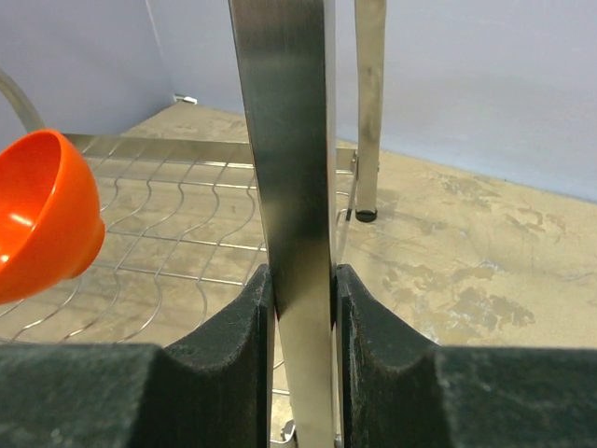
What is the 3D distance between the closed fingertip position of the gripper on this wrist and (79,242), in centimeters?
15.2

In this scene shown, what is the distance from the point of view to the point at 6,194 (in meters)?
0.277

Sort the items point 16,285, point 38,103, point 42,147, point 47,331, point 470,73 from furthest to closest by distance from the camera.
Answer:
point 38,103, point 470,73, point 47,331, point 42,147, point 16,285

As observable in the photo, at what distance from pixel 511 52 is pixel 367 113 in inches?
7.76

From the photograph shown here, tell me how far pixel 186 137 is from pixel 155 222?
7.59 inches

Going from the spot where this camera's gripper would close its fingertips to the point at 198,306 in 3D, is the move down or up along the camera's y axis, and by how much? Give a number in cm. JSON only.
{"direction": "down", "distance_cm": 5.7}

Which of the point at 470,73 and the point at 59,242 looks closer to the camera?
the point at 59,242

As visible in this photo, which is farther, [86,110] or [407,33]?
[86,110]

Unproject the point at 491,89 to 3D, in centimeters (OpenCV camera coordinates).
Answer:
(21.5, -15.1, 44.6)

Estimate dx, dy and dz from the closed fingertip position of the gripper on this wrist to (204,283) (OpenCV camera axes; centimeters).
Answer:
(-9.2, 3.9, 23.8)

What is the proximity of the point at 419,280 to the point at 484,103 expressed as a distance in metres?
0.235

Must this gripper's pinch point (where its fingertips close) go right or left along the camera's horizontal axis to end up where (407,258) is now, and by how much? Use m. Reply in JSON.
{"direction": "right", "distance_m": 0.102}

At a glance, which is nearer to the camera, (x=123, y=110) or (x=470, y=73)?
(x=470, y=73)

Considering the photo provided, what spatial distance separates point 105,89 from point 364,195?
0.477 meters

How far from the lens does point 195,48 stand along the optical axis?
660 millimetres

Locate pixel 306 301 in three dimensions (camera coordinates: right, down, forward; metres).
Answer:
(0.002, 0.020, 0.105)

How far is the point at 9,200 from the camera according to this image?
27.8 cm

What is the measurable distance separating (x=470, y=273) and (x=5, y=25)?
62.0cm

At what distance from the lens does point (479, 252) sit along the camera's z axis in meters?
0.384

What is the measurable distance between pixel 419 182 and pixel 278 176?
409 millimetres

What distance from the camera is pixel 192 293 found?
1.245ft

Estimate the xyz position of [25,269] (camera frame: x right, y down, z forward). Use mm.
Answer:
(-146, 24, 218)

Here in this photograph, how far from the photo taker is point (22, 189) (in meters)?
0.279

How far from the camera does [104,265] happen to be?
418 millimetres

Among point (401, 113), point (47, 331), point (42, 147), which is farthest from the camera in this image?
point (401, 113)

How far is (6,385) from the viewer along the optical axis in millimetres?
33

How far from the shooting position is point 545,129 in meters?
0.438
